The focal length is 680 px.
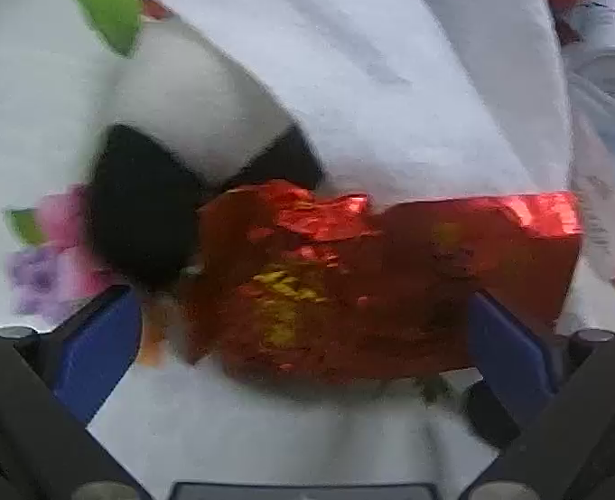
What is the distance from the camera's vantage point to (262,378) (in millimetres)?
188

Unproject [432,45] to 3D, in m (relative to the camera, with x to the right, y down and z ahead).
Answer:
(0.034, -0.055, 0.178)

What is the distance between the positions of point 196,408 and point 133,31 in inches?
4.81

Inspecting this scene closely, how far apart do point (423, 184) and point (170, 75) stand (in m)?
0.069

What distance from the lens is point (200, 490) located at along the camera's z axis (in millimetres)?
65

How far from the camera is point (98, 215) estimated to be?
0.171 metres

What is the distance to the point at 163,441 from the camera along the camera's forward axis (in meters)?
0.166

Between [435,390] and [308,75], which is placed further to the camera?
[435,390]

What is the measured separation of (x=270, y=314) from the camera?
160 mm

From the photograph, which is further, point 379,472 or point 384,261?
point 379,472

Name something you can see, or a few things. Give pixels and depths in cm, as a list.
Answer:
- red foil packet (382, 287): 16.1 cm
- black-and-white plush toy (181, 136): 16.6 cm

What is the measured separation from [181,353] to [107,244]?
3.5 centimetres

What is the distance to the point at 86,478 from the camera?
6.7cm

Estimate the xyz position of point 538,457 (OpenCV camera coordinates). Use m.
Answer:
(0.026, 0.024, 0.071)

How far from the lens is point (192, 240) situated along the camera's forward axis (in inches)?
6.84

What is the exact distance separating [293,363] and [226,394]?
0.078ft

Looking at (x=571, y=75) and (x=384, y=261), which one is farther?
(x=571, y=75)

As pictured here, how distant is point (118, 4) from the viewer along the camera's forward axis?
0.211 meters
